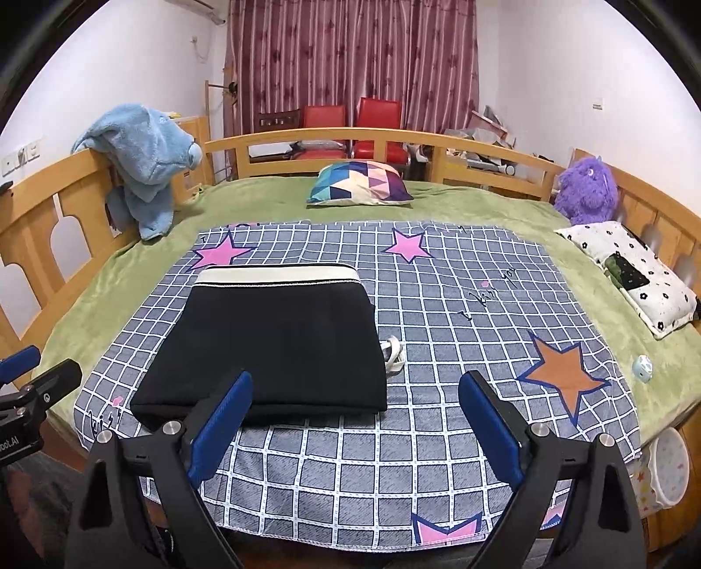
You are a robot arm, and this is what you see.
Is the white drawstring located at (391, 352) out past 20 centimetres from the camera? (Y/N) Y.
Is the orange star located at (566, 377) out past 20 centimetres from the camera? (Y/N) Y.
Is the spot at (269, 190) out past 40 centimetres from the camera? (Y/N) Y.
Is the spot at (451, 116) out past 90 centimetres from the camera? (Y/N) Y.
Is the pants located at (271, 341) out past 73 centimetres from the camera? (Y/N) N.
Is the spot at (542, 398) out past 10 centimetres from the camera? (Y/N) Y.
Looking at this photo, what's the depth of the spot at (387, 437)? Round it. About 28 centimetres from the camera.
